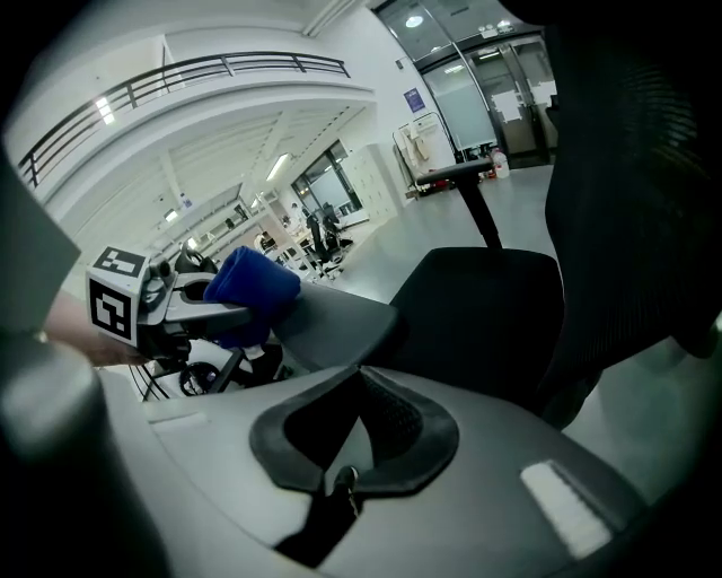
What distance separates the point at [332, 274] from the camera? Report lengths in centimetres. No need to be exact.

It's 249 centimetres away.

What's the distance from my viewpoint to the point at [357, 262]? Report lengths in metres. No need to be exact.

Close to 2.50 metres.

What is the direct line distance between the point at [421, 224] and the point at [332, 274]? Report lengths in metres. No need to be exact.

~1.52 metres

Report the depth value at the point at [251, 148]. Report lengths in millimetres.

About 2309 millimetres from the camera.

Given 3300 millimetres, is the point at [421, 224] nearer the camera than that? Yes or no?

Yes

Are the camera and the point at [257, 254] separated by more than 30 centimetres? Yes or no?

No

